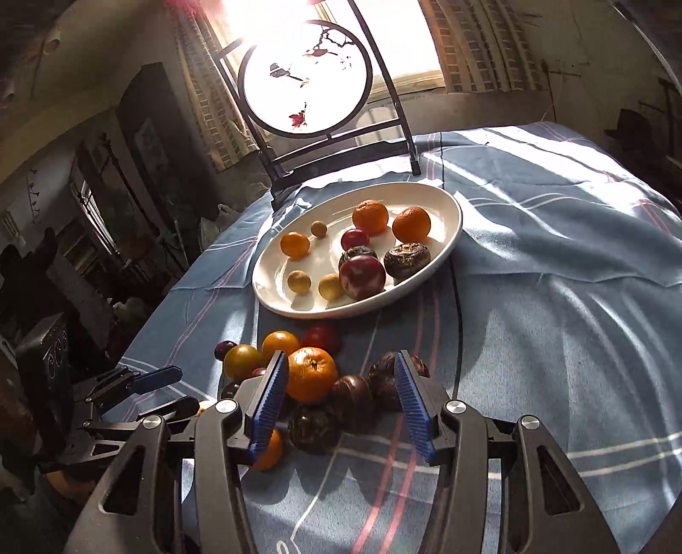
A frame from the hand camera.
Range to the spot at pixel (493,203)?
about 29.1 centimeters
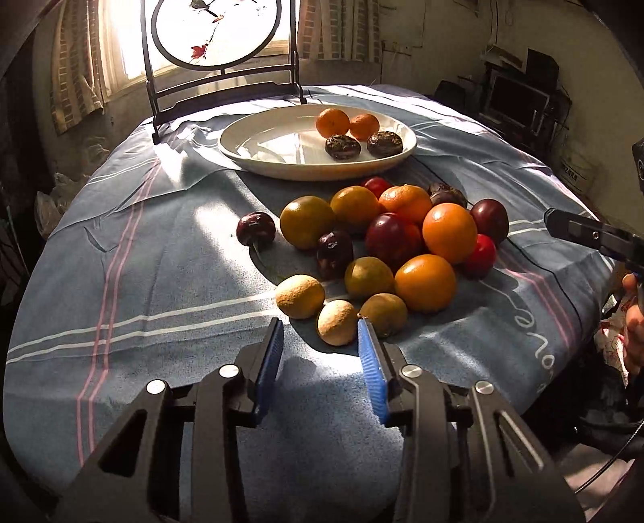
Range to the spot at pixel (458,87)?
about 95.8 centimeters
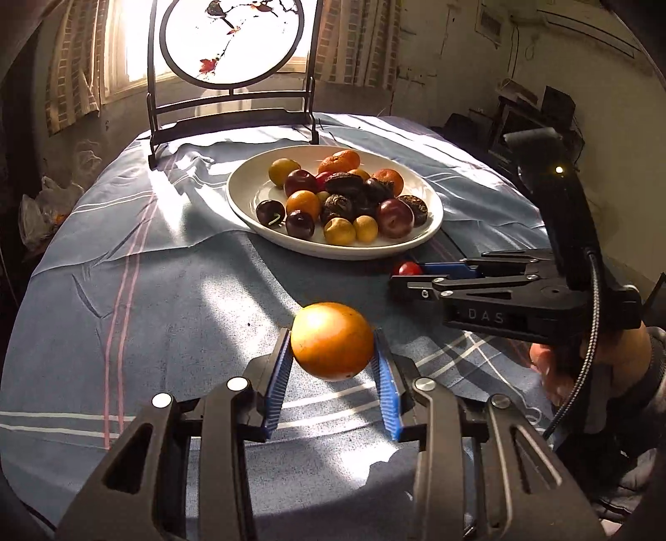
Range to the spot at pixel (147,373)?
about 13.6 centimeters
